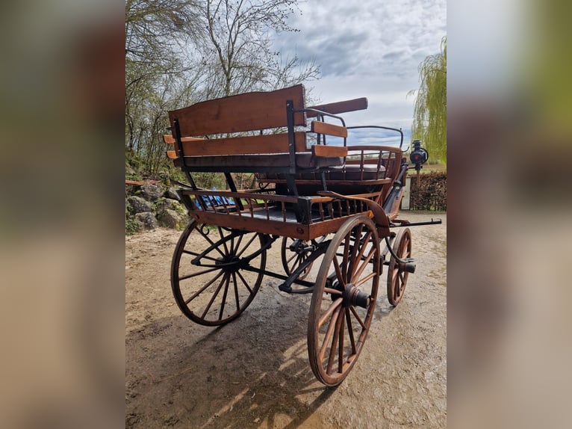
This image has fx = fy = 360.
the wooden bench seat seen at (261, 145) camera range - 2.12m
